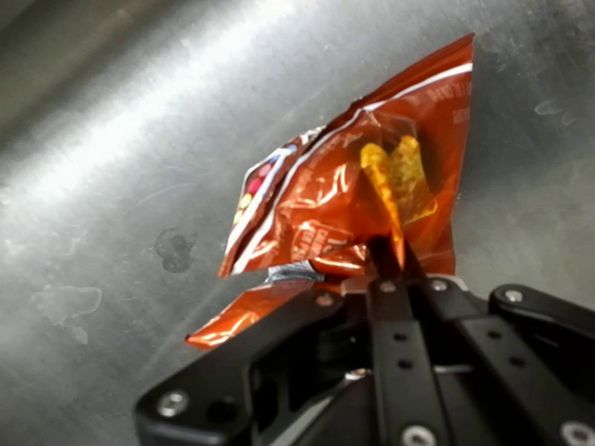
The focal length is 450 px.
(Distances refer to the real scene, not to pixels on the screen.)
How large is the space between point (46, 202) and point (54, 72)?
64mm

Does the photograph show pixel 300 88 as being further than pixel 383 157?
Yes

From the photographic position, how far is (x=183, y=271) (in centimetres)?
24.1

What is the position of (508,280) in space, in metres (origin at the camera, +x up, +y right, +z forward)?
(-0.031, 0.114, 0.242)

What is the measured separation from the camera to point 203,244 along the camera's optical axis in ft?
0.774

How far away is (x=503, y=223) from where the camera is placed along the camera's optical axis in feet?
0.760

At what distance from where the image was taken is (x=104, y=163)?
0.221 m

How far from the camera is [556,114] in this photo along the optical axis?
0.694 feet

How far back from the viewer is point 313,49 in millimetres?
204

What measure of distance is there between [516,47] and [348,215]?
0.128 meters

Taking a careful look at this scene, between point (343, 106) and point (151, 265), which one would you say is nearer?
point (343, 106)

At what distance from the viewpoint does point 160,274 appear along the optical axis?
24.1 centimetres

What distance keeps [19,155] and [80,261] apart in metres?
0.059

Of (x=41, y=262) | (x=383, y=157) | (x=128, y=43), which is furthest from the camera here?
(x=41, y=262)

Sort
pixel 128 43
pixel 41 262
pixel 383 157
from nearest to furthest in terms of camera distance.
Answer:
pixel 383 157 → pixel 128 43 → pixel 41 262

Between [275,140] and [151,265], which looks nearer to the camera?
[275,140]

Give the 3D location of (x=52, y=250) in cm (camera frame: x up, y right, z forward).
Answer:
(-1.4, -12.6, 23.5)

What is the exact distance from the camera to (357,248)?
0.150 metres

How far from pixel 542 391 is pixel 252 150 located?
0.169m

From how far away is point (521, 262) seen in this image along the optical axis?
23.9 cm

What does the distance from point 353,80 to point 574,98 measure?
104mm

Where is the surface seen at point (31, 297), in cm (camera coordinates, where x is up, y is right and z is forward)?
(-4.0, -14.1, 24.3)

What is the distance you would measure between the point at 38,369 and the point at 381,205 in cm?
22.2
